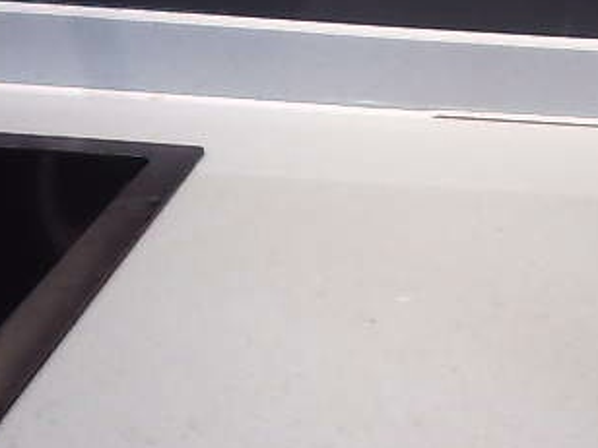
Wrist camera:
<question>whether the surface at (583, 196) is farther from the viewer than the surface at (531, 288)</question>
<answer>Yes</answer>
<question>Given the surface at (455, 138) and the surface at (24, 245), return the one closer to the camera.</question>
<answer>The surface at (24, 245)</answer>
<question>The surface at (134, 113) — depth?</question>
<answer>63.7 centimetres</answer>
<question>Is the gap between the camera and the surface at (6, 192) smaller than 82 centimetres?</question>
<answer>Yes</answer>
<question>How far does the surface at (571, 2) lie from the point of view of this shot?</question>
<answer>64.4 centimetres</answer>
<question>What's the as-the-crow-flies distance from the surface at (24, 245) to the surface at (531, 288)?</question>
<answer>23.6 centimetres</answer>
